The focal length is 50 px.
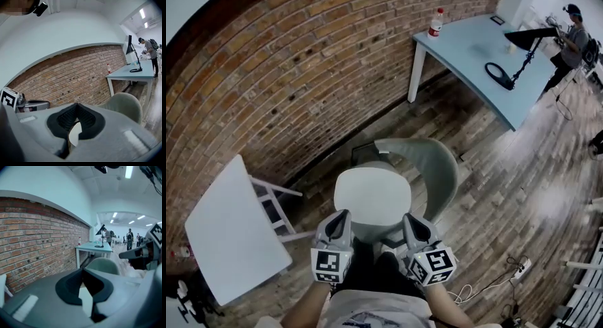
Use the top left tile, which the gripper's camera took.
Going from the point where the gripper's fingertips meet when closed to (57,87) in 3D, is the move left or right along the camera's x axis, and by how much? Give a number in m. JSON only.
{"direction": "left", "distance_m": 0.360}

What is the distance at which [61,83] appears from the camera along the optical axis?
73.5 cm

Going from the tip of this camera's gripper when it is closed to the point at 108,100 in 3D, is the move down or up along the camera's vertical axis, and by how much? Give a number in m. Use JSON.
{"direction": "down", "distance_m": 0.124}

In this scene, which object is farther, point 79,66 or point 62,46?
point 79,66

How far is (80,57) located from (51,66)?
1.717 ft

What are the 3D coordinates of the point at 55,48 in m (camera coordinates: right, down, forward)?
(-0.371, -0.473, 0.551)

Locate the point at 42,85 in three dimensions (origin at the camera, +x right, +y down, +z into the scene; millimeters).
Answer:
(-633, 86, 648)

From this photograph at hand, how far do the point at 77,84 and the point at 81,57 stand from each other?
47.5 cm

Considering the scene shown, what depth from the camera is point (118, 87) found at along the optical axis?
1.12 m

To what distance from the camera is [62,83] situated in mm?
741

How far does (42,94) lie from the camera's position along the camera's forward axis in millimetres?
654

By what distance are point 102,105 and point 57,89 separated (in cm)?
67.3

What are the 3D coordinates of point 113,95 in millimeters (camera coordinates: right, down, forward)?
(741, 330, 984)

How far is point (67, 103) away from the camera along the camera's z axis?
0.78 m

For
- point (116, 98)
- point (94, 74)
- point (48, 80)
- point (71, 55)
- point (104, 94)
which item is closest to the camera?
point (116, 98)

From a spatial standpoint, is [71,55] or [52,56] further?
[71,55]

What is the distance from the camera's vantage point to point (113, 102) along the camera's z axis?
327mm

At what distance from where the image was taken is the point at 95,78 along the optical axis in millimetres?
901

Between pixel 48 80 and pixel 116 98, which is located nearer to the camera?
pixel 116 98

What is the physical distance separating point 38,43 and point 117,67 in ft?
5.70

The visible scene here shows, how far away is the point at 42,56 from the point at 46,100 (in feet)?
2.33

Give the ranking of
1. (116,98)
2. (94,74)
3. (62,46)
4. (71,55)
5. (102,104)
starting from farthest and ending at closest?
(94,74) > (71,55) > (62,46) > (102,104) > (116,98)

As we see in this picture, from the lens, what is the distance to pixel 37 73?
608mm

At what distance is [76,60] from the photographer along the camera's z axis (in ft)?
2.57

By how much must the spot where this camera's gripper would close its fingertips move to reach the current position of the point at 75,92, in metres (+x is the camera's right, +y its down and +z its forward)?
(-0.082, 0.144, 0.699)

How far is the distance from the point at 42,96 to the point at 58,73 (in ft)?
1.64

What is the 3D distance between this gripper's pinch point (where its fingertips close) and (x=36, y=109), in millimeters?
152
